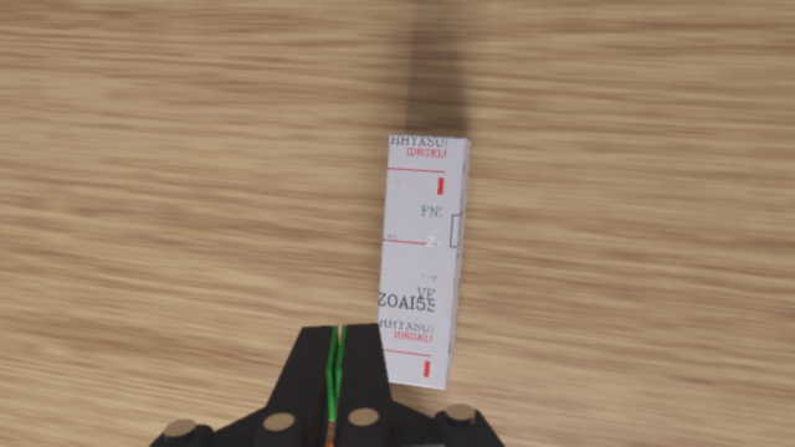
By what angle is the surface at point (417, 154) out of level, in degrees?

0

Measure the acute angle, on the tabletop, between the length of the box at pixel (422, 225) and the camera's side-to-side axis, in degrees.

86

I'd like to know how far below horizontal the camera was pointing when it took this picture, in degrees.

77

